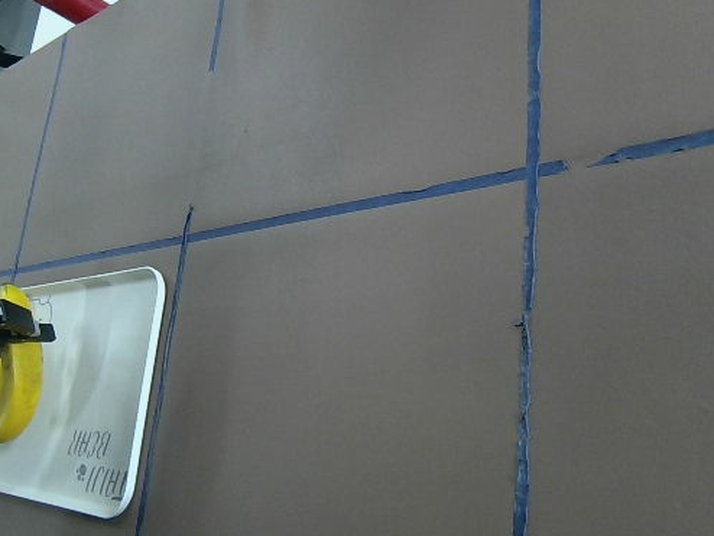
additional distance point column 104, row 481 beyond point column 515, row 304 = 24 centimeters.
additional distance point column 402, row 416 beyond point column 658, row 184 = 7 centimeters.
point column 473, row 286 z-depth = 49 centimeters.
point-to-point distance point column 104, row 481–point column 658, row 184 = 61 centimeters.
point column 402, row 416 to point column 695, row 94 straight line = 29 centimeters.
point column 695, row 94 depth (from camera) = 43 centimeters.
